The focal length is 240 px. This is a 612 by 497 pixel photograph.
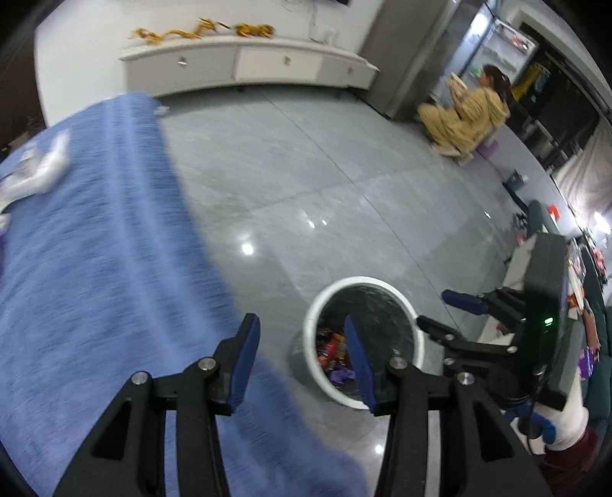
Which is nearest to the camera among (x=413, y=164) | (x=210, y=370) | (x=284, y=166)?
(x=210, y=370)

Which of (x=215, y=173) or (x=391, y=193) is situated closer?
(x=215, y=173)

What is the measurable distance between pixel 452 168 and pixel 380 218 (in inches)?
49.50

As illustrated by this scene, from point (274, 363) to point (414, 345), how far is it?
32.8 centimetres

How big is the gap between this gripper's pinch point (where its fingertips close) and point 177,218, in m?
0.114

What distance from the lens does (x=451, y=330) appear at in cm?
17.2

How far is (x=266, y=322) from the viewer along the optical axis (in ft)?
1.917

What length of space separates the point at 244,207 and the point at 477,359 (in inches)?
29.18

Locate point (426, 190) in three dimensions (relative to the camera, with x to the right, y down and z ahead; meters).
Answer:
(0.712, -0.382, 1.182)

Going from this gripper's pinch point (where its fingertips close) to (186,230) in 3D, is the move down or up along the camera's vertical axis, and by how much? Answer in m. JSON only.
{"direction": "up", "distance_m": 0.054}

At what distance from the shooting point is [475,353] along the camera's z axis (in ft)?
0.442

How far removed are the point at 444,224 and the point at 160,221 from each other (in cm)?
127.5

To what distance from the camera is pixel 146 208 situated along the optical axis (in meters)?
0.151

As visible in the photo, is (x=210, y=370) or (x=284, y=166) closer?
(x=210, y=370)

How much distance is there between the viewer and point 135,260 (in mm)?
131

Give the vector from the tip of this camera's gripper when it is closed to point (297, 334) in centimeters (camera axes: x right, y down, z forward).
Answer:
(-1.3, 16.5, 46.2)

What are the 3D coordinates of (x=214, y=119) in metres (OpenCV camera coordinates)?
(-0.436, -0.684, 0.969)

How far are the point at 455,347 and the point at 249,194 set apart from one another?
0.762m

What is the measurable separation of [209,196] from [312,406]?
2.322 feet

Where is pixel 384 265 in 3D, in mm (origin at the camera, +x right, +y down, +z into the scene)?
(293, 30, 803)

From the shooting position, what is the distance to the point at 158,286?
129 mm

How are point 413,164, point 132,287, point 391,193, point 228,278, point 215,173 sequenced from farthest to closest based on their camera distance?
point 413,164
point 391,193
point 215,173
point 228,278
point 132,287

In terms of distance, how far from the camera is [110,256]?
12.6cm

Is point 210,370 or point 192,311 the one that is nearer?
point 210,370

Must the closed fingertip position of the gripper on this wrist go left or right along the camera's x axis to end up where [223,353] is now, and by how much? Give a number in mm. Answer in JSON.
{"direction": "left", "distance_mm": 30}

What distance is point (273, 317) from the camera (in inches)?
23.52

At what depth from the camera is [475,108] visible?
110.0cm
